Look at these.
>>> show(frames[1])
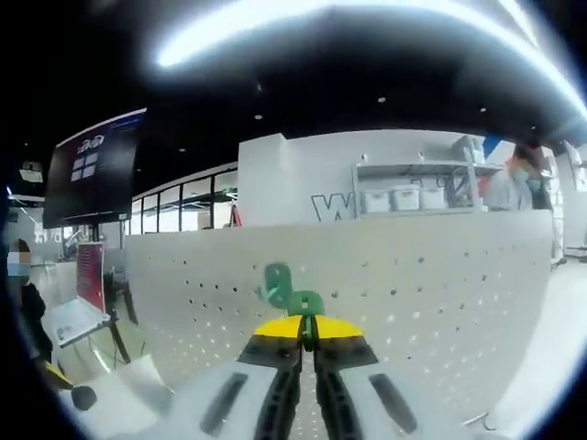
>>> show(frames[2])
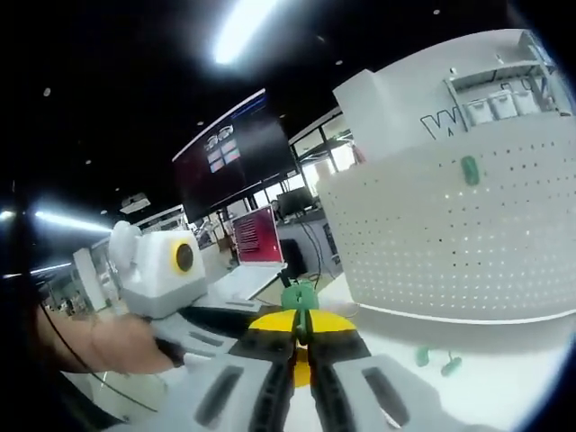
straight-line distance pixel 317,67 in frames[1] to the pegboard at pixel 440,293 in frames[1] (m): 2.2
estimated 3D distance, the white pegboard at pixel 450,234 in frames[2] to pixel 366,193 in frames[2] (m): 0.2
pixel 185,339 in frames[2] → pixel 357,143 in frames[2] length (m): 3.0
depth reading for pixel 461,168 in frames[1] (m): 1.8
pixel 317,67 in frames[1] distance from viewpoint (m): 1.5
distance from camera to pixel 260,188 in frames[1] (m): 2.7
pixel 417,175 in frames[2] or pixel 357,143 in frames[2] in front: pixel 417,175 in frames[2]
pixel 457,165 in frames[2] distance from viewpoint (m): 0.2
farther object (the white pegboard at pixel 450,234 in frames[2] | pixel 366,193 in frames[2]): pixel 366,193 in frames[2]
